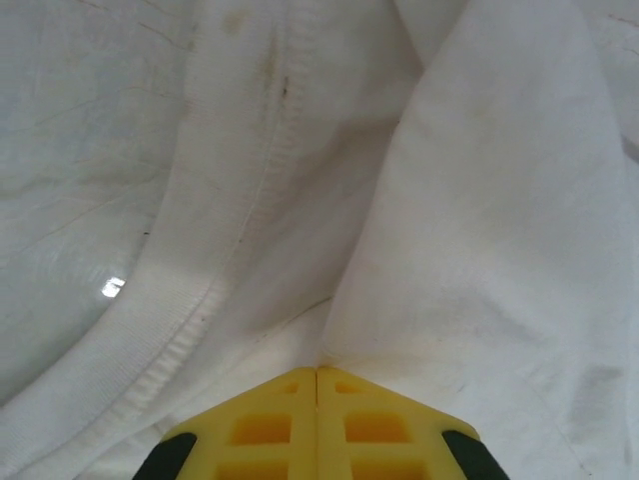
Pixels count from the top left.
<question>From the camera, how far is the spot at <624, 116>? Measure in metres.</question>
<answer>about 0.110 m</answer>
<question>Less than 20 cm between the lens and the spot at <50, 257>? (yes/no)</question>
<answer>yes</answer>
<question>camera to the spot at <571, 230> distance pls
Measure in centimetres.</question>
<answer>about 11.0 cm</answer>
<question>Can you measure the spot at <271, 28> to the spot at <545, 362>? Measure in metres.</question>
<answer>about 0.124 m</answer>
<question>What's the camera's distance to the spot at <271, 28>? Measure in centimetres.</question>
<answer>about 9.4 cm</answer>
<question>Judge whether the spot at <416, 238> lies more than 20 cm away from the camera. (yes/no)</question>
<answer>no</answer>
